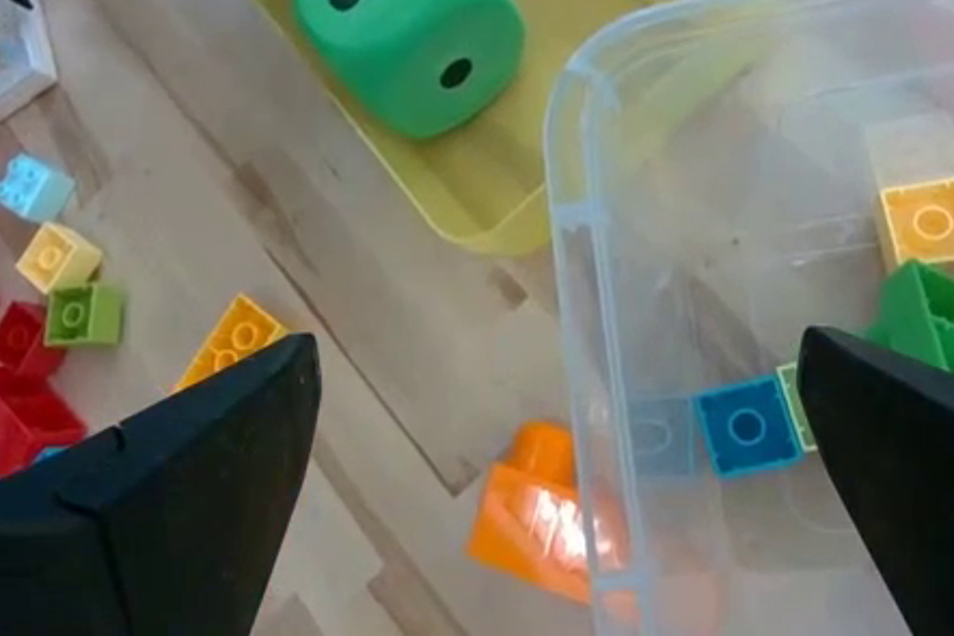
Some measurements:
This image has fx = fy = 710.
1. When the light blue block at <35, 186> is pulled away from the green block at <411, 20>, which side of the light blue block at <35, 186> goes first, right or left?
left
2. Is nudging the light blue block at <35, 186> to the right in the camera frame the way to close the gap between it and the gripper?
yes
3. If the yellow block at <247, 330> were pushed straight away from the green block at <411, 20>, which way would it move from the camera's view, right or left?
left
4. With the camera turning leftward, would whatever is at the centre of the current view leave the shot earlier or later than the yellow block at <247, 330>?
earlier
